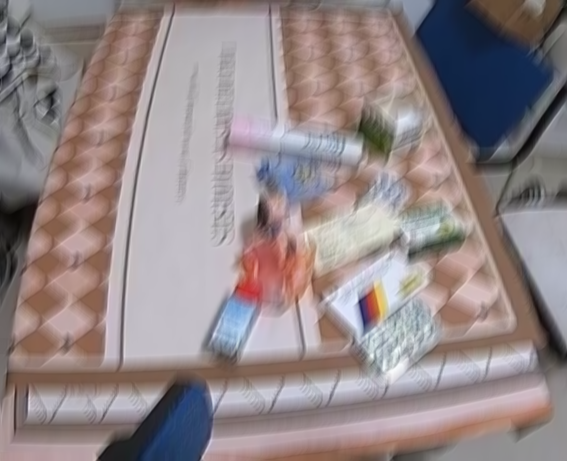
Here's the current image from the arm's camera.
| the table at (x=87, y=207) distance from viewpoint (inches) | 27.3 |
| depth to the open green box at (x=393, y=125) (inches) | 29.4 |
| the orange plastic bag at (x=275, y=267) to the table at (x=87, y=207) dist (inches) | 12.2 |
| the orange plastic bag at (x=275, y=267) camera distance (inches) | 24.0 |
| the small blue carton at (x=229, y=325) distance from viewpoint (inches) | 21.5 |
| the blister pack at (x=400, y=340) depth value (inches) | 23.5 |
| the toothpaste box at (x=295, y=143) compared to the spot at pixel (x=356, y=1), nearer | toothpaste box at (x=295, y=143) |
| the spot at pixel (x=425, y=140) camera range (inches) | 33.2 |
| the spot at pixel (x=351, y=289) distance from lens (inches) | 25.1 |
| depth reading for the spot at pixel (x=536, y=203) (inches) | 47.2 |
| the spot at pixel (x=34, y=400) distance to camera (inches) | 20.3 |
